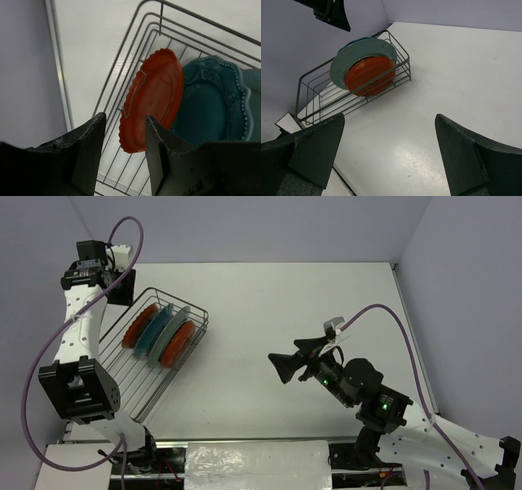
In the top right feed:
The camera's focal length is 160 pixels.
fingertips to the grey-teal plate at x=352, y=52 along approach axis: 28.3 cm
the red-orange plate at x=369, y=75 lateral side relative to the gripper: left
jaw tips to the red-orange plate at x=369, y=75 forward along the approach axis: 26.8 cm
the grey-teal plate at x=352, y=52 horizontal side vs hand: left
